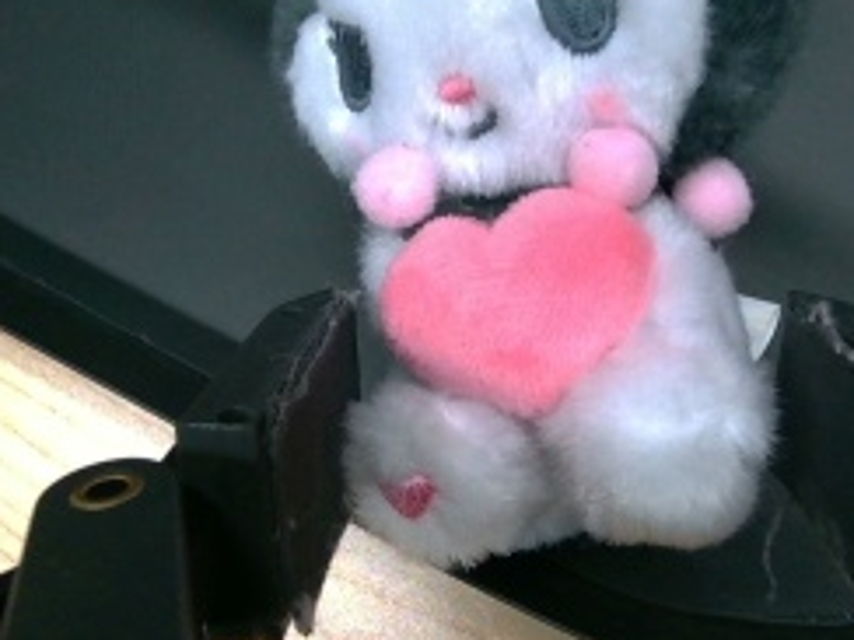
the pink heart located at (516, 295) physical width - 2 centimetres
